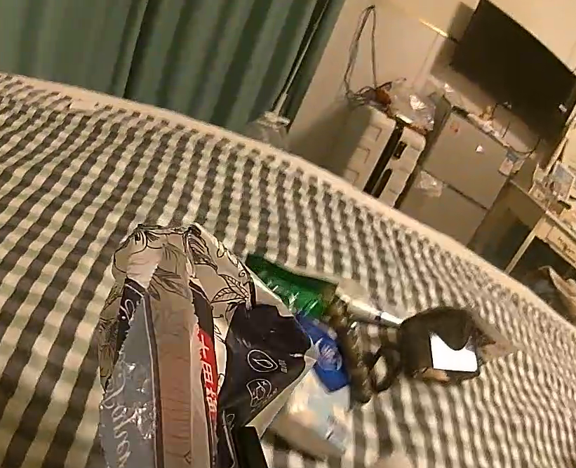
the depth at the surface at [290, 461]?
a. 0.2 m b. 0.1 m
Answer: a. 0.2 m
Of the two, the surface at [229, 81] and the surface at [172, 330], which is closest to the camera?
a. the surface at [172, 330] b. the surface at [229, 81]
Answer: a. the surface at [172, 330]
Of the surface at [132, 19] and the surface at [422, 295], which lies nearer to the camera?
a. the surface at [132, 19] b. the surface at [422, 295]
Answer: b. the surface at [422, 295]
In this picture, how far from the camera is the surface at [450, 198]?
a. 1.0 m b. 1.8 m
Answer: b. 1.8 m
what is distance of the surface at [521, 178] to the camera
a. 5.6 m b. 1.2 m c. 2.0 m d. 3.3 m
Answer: c. 2.0 m
